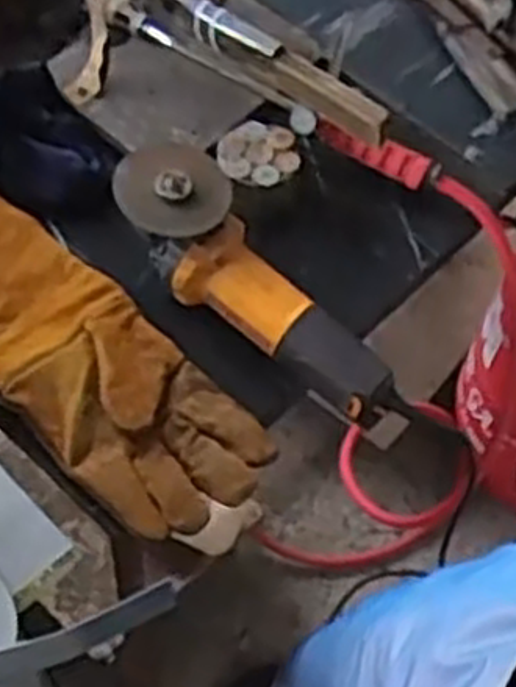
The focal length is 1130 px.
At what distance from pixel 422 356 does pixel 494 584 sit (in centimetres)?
100.3

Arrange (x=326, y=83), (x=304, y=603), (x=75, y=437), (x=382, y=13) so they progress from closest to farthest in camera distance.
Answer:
(x=75, y=437) < (x=326, y=83) < (x=382, y=13) < (x=304, y=603)

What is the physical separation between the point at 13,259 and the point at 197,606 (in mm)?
611

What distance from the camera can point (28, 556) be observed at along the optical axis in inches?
26.82

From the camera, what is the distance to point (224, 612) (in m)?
1.421

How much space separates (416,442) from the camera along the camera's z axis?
1514 millimetres

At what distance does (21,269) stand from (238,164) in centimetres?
21.1

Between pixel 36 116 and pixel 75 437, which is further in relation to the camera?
pixel 36 116

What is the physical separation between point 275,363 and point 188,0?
34.7 centimetres

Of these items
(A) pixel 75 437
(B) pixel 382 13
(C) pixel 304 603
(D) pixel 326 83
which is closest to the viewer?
(A) pixel 75 437

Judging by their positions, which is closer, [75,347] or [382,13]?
[75,347]

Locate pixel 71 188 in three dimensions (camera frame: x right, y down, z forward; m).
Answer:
(-0.168, -0.139, 1.024)

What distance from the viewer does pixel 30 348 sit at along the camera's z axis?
92.7cm

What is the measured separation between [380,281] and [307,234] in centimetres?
7.9

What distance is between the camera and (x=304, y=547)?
59.55 inches

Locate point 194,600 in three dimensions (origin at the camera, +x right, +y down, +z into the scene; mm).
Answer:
(-81, 329, 1424)

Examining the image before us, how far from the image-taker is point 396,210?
1.063 metres

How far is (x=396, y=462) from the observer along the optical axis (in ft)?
5.008

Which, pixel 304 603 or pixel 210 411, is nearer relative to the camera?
pixel 210 411

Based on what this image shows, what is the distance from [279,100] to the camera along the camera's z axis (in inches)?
42.04

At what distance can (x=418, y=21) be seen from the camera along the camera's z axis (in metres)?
1.175

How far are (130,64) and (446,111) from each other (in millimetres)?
305

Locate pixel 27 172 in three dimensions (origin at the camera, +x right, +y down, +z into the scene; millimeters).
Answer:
(-206, -152, 1018)
